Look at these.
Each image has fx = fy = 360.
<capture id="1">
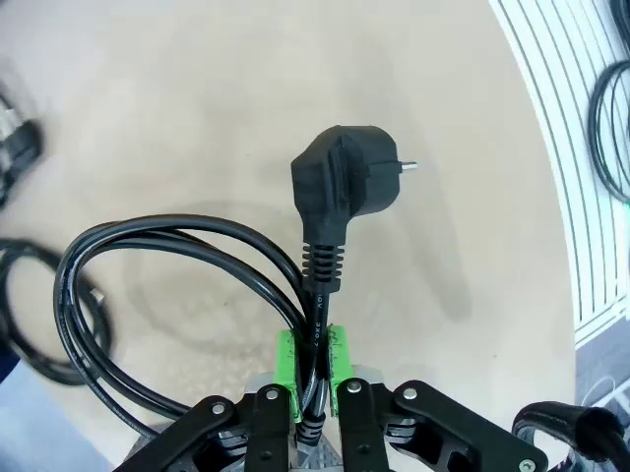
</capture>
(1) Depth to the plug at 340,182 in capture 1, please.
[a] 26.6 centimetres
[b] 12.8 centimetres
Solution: b
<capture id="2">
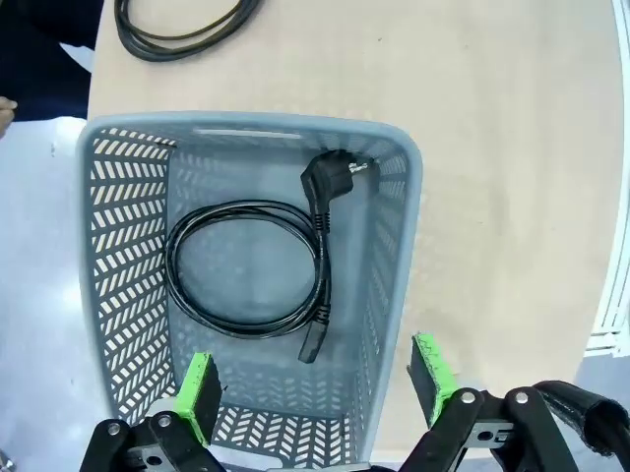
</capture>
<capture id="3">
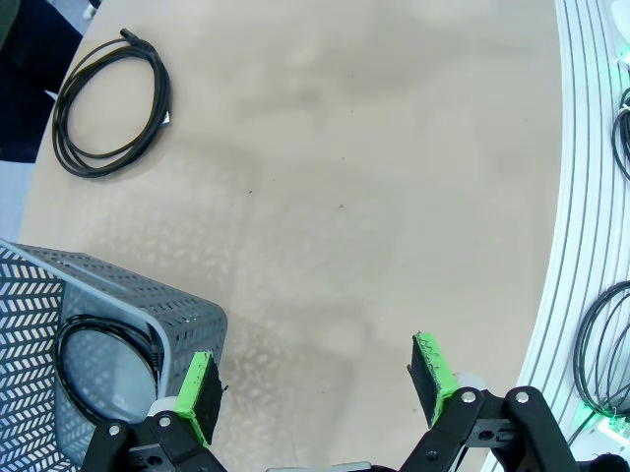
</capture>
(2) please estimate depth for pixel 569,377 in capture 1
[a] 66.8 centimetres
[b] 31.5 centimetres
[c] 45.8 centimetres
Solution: b
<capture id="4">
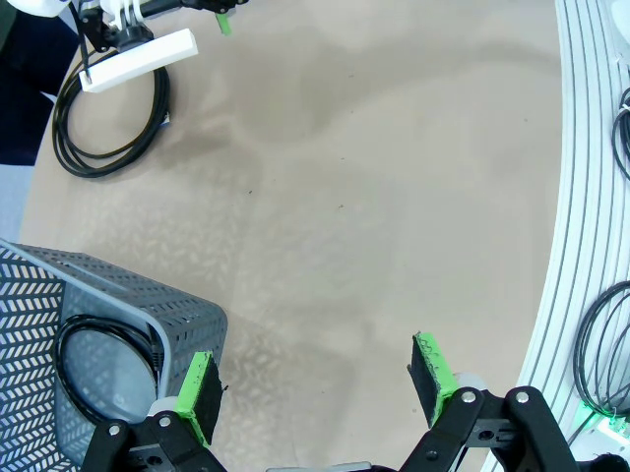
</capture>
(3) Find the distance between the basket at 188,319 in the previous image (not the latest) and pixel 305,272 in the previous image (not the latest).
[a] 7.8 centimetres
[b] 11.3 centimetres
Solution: b
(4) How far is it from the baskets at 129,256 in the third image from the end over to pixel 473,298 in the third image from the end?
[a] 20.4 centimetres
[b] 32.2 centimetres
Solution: b
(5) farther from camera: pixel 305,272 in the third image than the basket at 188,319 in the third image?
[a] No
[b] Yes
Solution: b
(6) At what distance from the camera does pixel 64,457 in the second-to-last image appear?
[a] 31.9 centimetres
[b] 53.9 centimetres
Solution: a
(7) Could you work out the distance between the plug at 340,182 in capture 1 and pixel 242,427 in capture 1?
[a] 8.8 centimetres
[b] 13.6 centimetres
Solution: a
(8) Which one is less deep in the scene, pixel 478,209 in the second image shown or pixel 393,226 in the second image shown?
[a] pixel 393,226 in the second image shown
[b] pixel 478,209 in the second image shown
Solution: a
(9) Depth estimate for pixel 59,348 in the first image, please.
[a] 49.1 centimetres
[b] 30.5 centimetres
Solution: b
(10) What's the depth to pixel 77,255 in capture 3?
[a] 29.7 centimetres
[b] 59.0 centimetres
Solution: a
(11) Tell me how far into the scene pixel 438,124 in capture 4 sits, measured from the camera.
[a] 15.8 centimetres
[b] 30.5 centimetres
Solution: b
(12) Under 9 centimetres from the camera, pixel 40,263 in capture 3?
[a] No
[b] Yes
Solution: a
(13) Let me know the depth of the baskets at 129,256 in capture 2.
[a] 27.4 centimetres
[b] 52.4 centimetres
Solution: a
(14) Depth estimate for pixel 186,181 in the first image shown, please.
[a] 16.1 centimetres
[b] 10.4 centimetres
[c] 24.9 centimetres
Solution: c
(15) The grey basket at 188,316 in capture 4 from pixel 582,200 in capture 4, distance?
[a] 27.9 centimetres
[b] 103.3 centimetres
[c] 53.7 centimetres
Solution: c
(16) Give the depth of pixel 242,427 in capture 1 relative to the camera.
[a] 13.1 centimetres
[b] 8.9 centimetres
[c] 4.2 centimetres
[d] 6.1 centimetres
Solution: b
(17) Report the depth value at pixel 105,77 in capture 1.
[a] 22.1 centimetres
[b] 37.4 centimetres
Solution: a
